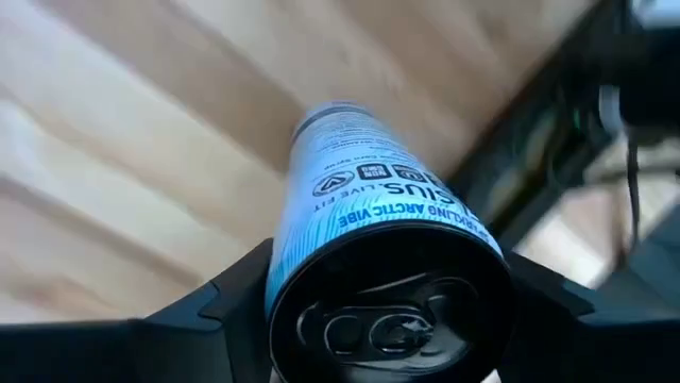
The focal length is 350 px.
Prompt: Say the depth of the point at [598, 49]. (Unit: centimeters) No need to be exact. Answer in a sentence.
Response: Seen from the camera, the point at [598, 49] lies at a depth of 19 cm.

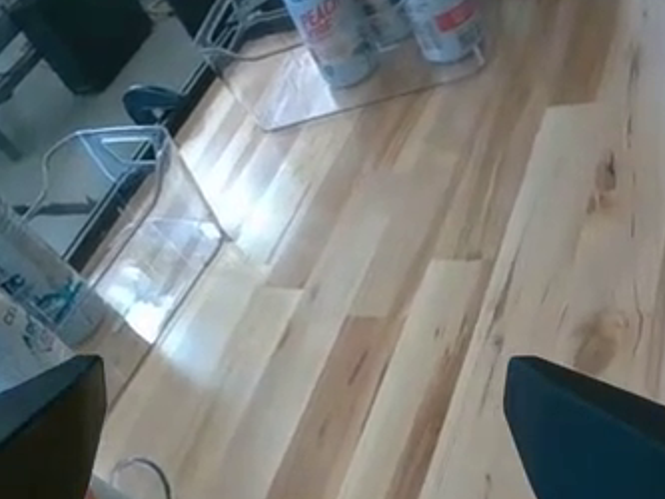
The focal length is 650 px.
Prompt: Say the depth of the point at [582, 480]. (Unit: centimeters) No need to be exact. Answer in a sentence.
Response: Seen from the camera, the point at [582, 480] lies at a depth of 9 cm.

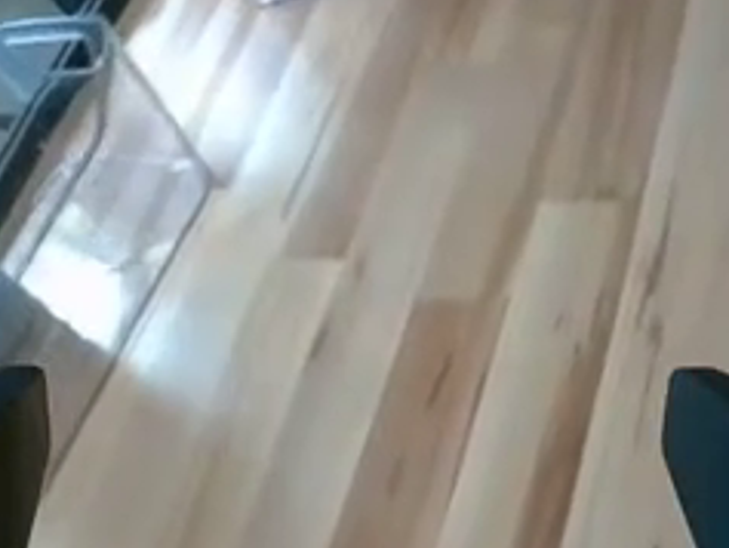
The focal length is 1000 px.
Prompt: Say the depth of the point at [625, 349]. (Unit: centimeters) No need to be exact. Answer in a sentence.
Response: Seen from the camera, the point at [625, 349] lies at a depth of 37 cm.

